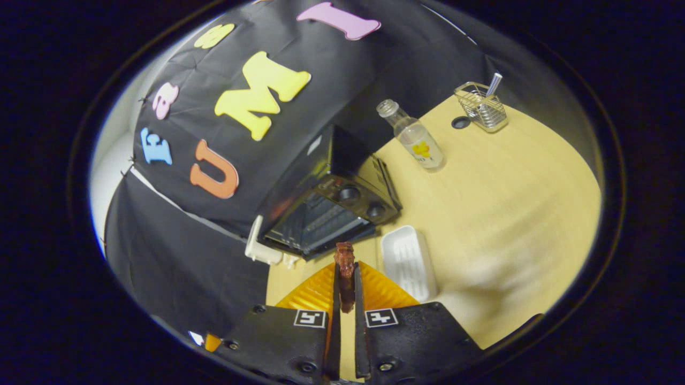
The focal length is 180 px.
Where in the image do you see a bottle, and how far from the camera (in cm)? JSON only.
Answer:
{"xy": [412, 139], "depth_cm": 28.5}

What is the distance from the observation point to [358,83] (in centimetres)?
42.8

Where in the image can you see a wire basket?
(481, 107)

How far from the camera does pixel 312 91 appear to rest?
449mm

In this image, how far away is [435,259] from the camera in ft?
0.800

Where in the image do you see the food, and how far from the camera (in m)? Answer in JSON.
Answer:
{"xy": [345, 264], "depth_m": 0.122}

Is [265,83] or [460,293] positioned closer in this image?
[460,293]

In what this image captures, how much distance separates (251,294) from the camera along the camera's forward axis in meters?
0.797

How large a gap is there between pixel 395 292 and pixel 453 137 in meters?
0.415

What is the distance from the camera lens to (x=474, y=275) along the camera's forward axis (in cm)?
17.0

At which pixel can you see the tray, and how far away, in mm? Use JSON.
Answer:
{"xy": [406, 262], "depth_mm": 272}

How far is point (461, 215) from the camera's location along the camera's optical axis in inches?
9.65

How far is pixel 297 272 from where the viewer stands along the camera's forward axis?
54.0 centimetres

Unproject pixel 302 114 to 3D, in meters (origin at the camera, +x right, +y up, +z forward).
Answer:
(-0.139, 0.322, 0.511)

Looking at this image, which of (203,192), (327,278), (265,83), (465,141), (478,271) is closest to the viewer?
(327,278)

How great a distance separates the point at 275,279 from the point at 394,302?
0.788 m

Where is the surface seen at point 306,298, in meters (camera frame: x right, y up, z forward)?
(-0.021, -0.067, 0.082)

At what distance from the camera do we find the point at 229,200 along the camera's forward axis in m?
0.685

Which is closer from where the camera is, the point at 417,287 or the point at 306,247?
the point at 417,287

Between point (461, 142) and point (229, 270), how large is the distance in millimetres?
1184

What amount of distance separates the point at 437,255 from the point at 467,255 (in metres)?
0.056

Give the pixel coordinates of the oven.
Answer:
(326, 208)
